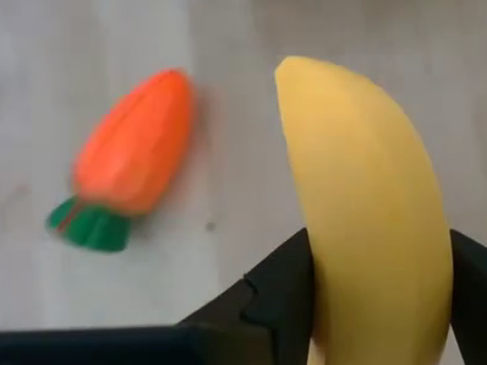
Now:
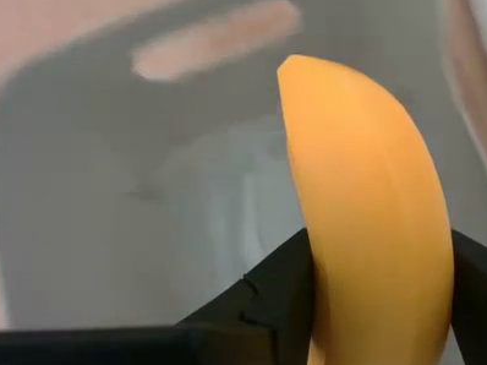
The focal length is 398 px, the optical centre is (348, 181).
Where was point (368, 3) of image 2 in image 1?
out of view
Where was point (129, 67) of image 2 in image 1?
out of view
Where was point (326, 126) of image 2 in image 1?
moved
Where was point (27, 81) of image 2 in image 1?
out of view
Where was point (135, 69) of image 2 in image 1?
out of view
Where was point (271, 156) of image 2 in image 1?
out of view
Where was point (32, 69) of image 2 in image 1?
out of view
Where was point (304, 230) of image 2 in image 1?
on the gripper
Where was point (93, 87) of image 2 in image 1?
out of view
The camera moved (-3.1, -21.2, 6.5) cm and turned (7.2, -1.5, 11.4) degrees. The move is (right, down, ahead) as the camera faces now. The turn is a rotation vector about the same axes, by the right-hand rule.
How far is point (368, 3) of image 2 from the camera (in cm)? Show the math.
In image 1: out of view, so can't triangulate
Depth ≈ 19.3 cm
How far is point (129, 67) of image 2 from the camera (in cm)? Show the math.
In image 1: out of view, so can't triangulate
Depth ≈ 19.8 cm
